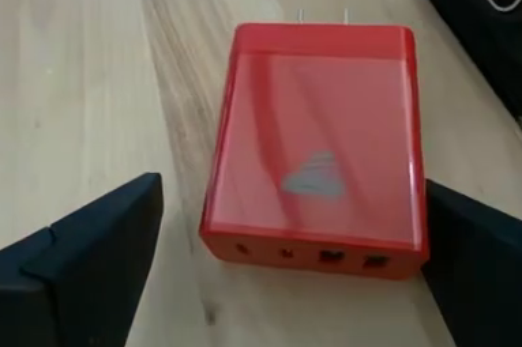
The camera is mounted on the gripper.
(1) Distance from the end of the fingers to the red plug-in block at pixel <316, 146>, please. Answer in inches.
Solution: The red plug-in block at pixel <316, 146> is 0.8 in away.
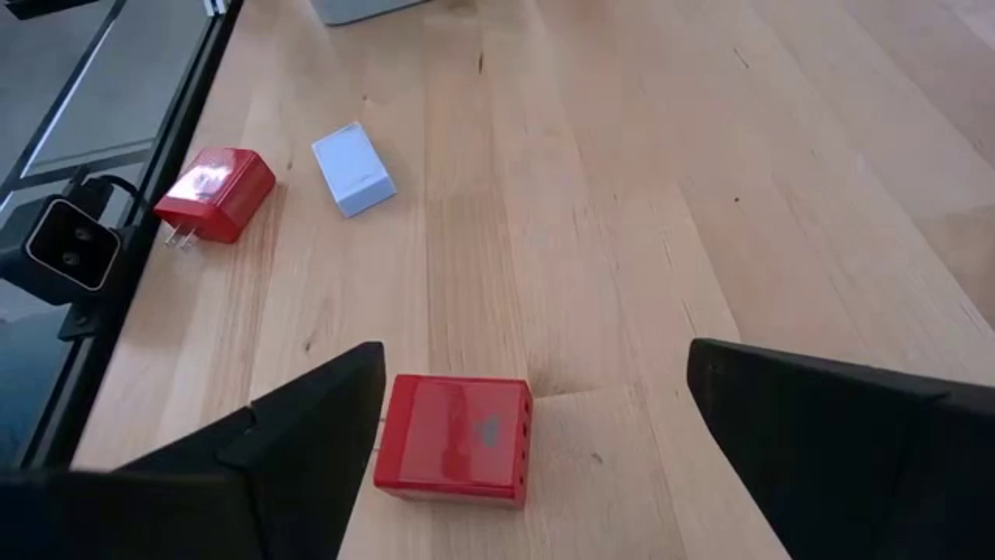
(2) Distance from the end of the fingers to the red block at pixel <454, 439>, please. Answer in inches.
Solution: The red block at pixel <454, 439> is 3.8 in away.
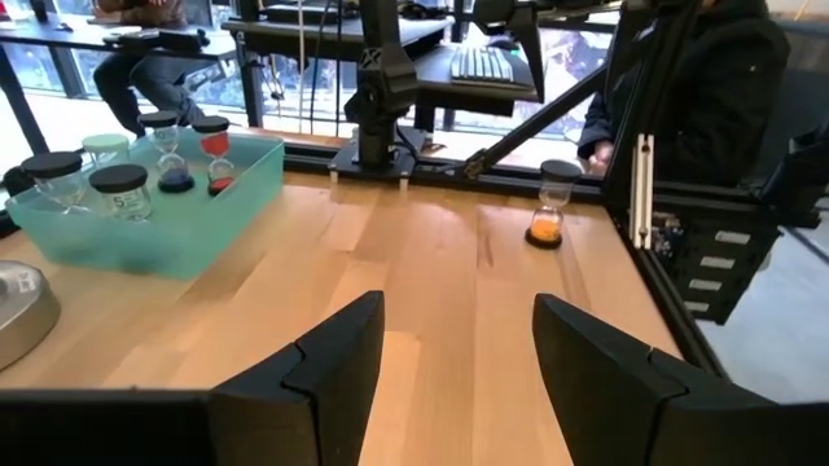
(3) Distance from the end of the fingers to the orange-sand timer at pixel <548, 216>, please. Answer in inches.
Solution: The orange-sand timer at pixel <548, 216> is 16.9 in away.
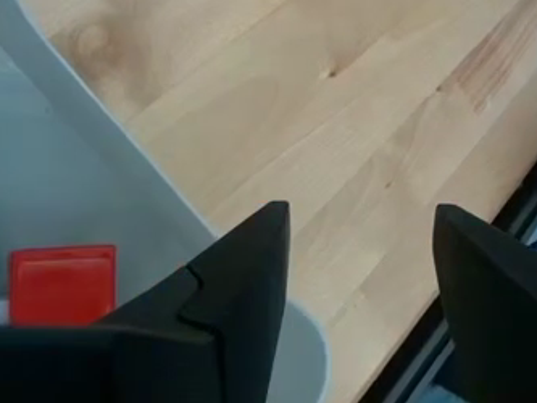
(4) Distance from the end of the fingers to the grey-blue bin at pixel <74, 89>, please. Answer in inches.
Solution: The grey-blue bin at pixel <74, 89> is 4.4 in away.
